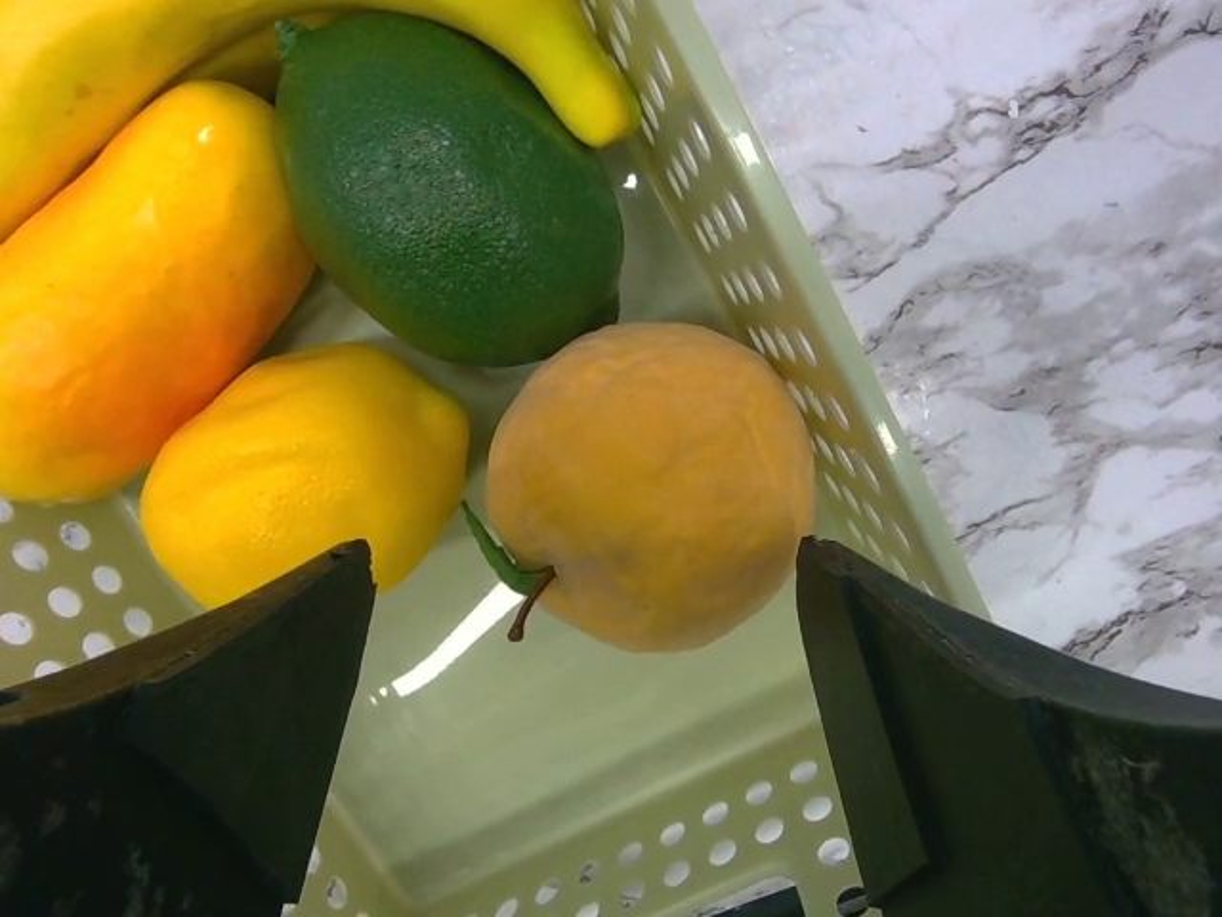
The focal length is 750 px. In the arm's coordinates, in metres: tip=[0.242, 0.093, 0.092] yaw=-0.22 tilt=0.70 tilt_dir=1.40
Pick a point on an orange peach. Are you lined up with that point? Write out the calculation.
Orange peach: at (650, 488)
Going straight down, the gripper lands at: (588, 560)
Offset right in the picture ≈ 0.013 m
Offset up in the picture ≈ 0.016 m
Picture right, in the arm's axes = (cos(yaw), sin(yaw)) = (cos(-0.22), sin(-0.22)) = (0.976, -0.218)
Picture up, in the arm's axes = (-sin(yaw), cos(yaw)) = (0.218, 0.976)
Move = offset right × picture right + offset up × picture up = 0.013 × (0.976, -0.218) + 0.016 × (0.218, 0.976) = (0.016, 0.013) m
New position = tip + move = (0.242, 0.093) + (0.016, 0.013) = (0.258, 0.106) m
Distance to move = √(0.016² + 0.013²) = 0.021 m
Lined up (within 0.02 m)? 0.021 ≥ 0.02, so no
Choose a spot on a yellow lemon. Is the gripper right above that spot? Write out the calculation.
Yellow lemon: at (296, 469)
Going straight down, the gripper lands at: (588, 560)
Offset right in the picture ≈ -0.065 m
Offset up in the picture ≈ 0.017 m
Picture right, in the arm's axes = (cos(yaw), sin(yaw)) = (cos(-0.22), sin(-0.22)) = (0.976, -0.218)
Picture up, in the arm's axes = (-sin(yaw), cos(yaw)) = (0.218, 0.976)
Move = offset right × picture right + offset up × picture up = -0.065 × (0.976, -0.218) + 0.017 × (0.218, 0.976) = (-0.060, 0.031) m
New position = tip + move = (0.242, 0.093) + (-0.060, 0.031) = (0.182, 0.124) m
Distance to move = √((-0.060)² + 0.031²) = 0.068 m
Lined up (within 0.02 m)? 0.068 ≥ 0.02, so no
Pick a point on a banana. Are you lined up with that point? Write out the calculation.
Banana: at (115, 58)
Going straight down, the gripper lands at: (588, 560)
Offset right in the picture ≈ -0.092 m
Offset up in the picture ≈ 0.100 m
Picture right, in the arm's axes = (cos(yaw), sin(yaw)) = (cos(-0.22), sin(-0.22)) = (0.976, -0.218)
Picture up, in the arm's axes = (-sin(yaw), cos(yaw)) = (0.218, 0.976)
Move = offset right × picture right + offset up × picture up = -0.092 × (0.976, -0.218) + 0.100 × (0.218, 0.976) = (-0.068, 0.118) m
New position = tip + move = (0.242, 0.093) + (-0.068, 0.118) = (0.174, 0.211) m
Distance to move = √((-0.068)² + 0.118²) = 0.136 m
Lined up (within 0.02 m)? 0.136 ≥ 0.02, so no
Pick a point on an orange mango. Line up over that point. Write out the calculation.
Orange mango: at (115, 306)
Going straight down, the gripper lands at: (588, 560)
Offset right in the picture ≈ -0.103 m
Offset up in the picture ≈ 0.053 m
Picture right, in the arm's axes = (cos(yaw), sin(yaw)) = (cos(-0.22), sin(-0.22)) = (0.976, -0.218)
Picture up, in the arm's axes = (-sin(yaw), cos(yaw)) = (0.218, 0.976)
Move = offset right × picture right + offset up × picture up = -0.103 × (0.976, -0.218) + 0.053 × (0.218, 0.976) = (-0.089, 0.074) m
New position = tip + move = (0.242, 0.093) + (-0.089, 0.074) = (0.153, 0.167) m
Distance to move = √((-0.089)² + 0.074²) = 0.116 m
Lined up to begin with (within 0.02 m)? 0.116 ≥ 0.02, so no
